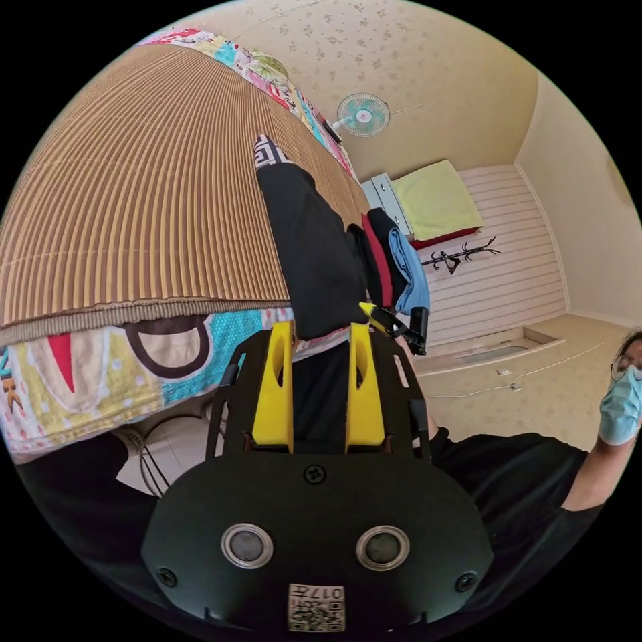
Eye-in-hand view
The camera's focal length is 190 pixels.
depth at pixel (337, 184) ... 721 millimetres
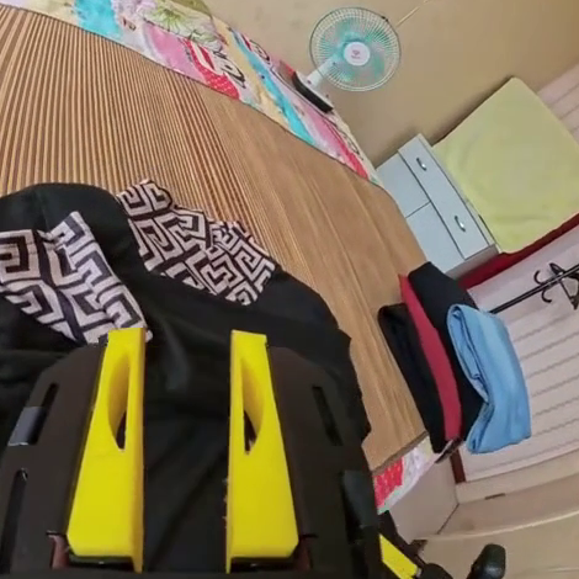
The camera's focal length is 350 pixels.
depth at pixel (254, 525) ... 60 millimetres
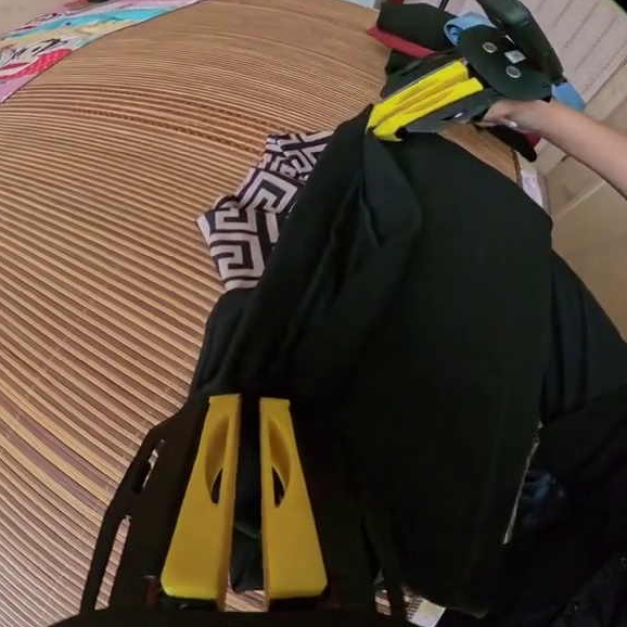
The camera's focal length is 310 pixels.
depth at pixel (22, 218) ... 225 millimetres
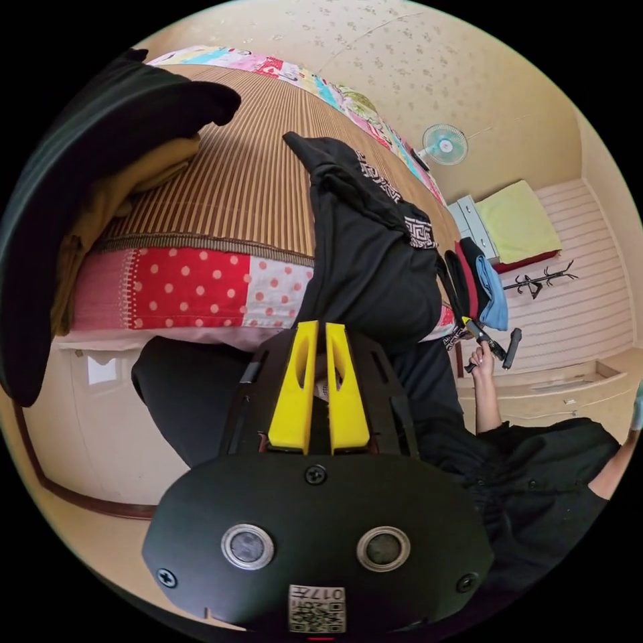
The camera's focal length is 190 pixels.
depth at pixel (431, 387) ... 538 millimetres
